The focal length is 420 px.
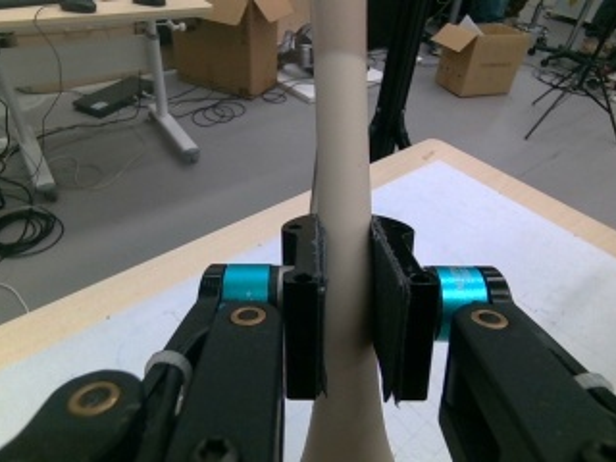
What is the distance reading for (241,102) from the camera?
7.464ft

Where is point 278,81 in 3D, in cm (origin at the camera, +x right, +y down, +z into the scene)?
(-17.8, -89.1, 247.9)

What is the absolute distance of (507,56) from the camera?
103.26 inches

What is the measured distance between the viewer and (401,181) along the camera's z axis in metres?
0.693

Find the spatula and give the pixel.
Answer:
(341, 145)

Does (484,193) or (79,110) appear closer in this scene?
(484,193)

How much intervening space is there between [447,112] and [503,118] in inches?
13.59

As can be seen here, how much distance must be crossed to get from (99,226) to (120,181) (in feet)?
0.866

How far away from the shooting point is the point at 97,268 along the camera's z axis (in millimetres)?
1298

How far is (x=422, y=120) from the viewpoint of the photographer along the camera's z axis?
2418 millimetres

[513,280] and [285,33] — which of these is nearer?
[513,280]

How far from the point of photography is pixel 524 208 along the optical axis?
67.0cm

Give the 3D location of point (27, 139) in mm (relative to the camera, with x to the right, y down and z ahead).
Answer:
(-1092, -357, 1597)

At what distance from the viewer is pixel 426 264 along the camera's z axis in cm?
54.7

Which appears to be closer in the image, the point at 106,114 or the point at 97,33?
the point at 97,33

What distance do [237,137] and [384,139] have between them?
2.439 ft

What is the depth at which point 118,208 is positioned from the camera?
4.979ft

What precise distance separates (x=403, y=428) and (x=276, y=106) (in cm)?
210.2
